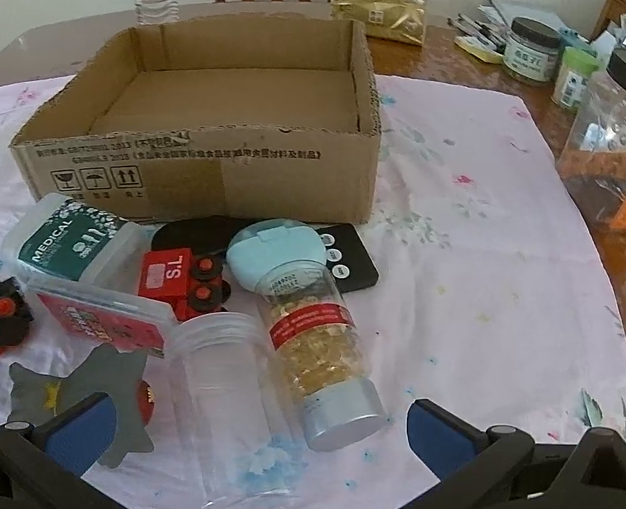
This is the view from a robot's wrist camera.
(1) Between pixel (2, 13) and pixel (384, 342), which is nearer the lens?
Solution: Of pixel (384, 342) and pixel (2, 13), the shallower in depth is pixel (384, 342).
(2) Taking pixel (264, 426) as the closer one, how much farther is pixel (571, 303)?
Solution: From the viewpoint, pixel (571, 303) is farther than pixel (264, 426) by approximately 0.065 metres.
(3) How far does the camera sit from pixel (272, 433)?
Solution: From the viewpoint of this photo, pixel (272, 433) is 0.217 metres away.
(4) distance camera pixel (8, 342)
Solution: Pixel (8, 342) is at a depth of 0.229 metres.
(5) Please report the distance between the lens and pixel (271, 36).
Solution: Pixel (271, 36) appears at a camera distance of 0.440 metres.
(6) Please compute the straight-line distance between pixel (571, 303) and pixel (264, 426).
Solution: The distance separating pixel (571, 303) and pixel (264, 426) is roughly 0.226 metres.
